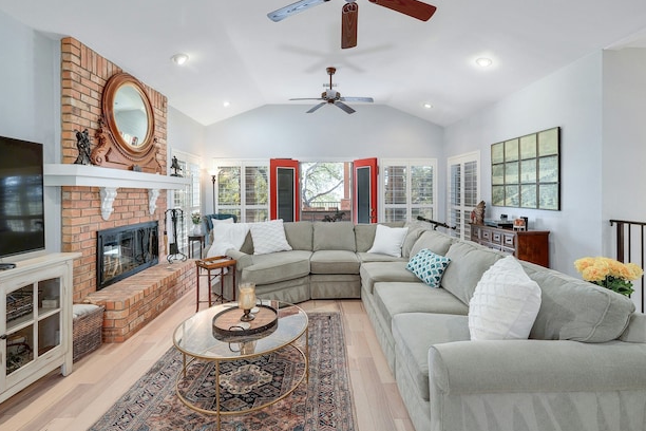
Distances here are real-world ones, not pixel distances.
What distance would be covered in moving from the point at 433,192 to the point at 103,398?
6209 millimetres

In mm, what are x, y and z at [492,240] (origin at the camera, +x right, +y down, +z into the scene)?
(2251, 330, 4469)

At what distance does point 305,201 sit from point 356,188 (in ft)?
14.4

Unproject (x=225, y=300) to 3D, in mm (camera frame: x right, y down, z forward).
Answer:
(-1108, 966, 3846)

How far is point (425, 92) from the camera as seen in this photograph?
5543 mm

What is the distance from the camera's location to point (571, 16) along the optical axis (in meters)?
2.90

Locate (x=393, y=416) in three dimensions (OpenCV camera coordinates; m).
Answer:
(0.40, 1.14, 1.91)

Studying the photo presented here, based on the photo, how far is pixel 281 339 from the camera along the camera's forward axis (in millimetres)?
2030

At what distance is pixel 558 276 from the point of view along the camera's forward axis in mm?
1743

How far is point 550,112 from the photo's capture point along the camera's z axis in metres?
3.86

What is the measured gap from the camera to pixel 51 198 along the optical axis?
2.86m

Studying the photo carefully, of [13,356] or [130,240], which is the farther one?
[130,240]

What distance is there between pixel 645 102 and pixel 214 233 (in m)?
4.77

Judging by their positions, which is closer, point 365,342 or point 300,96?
point 365,342

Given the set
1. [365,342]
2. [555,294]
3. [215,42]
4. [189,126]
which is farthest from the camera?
[189,126]

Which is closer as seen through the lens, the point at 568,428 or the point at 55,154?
the point at 568,428

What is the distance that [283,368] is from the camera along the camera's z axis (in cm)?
244

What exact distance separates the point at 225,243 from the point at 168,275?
0.71m

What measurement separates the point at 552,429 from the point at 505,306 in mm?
495

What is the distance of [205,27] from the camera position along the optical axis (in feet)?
11.4

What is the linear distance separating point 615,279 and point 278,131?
601 centimetres

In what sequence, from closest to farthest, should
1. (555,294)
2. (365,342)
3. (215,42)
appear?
(555,294) → (365,342) → (215,42)

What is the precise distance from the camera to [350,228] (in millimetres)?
4677
